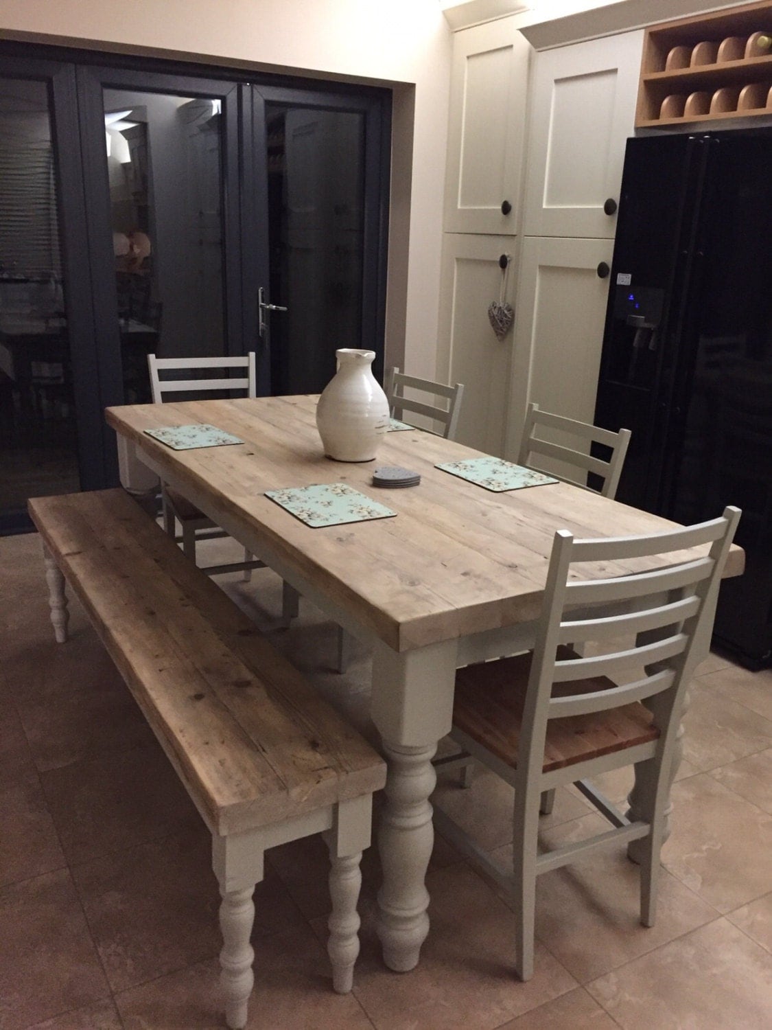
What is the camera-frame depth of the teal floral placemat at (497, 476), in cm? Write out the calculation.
Edges: (436, 465), (558, 480)
Physical size across the view ~ 32.3 cm
Size in the image = sqrt((558 - 436)**2 + (480 - 465)**2) = 123 px
Focal length ~ 860 px
Depth = focal length * physical size / size in the image = 860 * 32.3 / 123 = 225.8 cm
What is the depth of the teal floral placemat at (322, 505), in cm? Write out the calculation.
Edges: (265, 492), (396, 513)
Physical size across the view ~ 29.9 cm
Size in the image = sqrt((396 - 265)**2 + (513 - 492)**2) = 133 px
Depth = focal length * physical size / size in the image = 860 * 29.9 / 133 = 193.3 cm
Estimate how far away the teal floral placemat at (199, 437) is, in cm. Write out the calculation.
Edges: (144, 432), (242, 444)
Physical size across the view ~ 28.7 cm
Size in the image = sqrt((242 - 144)**2 + (444 - 432)**2) = 99 px
Depth = focal length * physical size / size in the image = 860 * 28.7 / 99 = 249.3 cm
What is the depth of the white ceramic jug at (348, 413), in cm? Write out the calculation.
Edges: (353, 348), (352, 463)
Physical size across the view ~ 29.3 cm
Size in the image = sqrt((353 - 352)**2 + (463 - 348)**2) = 115 px
Depth = focal length * physical size / size in the image = 860 * 29.3 / 115 = 219.1 cm
